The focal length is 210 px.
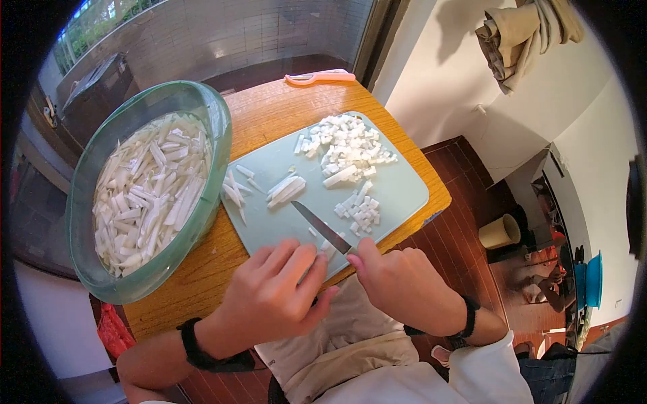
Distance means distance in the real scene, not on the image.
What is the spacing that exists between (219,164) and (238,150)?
14.4cm

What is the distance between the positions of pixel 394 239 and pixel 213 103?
0.981 ft

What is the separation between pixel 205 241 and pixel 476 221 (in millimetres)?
1725

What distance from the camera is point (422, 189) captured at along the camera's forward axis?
0.325 m

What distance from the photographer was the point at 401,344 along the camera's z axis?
41.8cm

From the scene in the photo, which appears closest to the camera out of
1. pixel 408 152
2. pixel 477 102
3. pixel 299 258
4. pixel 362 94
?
pixel 299 258

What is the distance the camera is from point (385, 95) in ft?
1.953

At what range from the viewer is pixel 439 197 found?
330 millimetres

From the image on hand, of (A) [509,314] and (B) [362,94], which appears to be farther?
(A) [509,314]

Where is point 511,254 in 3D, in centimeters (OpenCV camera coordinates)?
(157.0, 38.7, 121.0)

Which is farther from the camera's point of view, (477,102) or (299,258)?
(477,102)

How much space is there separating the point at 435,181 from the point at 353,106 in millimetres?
214

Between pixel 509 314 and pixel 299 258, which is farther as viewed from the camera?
pixel 509 314

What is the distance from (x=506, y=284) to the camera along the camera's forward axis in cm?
115.0

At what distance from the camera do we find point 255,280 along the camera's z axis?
0.169 m

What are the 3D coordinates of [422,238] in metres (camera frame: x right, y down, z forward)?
(0.536, 0.171, 1.082)

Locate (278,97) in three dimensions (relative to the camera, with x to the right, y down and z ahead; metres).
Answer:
(-0.096, -0.218, 0.357)

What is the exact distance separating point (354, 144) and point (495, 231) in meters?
1.376

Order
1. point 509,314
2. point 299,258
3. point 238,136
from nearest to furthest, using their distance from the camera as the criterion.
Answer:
point 299,258
point 238,136
point 509,314

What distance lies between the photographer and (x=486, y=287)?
111.8cm

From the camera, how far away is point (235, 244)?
25.3cm

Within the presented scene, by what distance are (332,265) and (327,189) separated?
107mm

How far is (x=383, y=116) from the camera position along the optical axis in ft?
1.239
